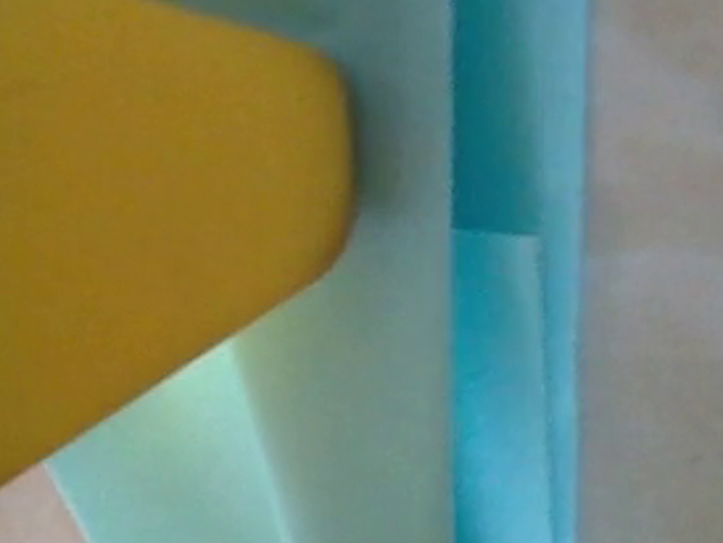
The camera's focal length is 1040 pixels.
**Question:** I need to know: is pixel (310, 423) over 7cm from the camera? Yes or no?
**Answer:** yes

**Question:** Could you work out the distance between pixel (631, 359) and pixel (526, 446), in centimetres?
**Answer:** 1.1

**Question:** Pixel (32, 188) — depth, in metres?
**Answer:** 0.058

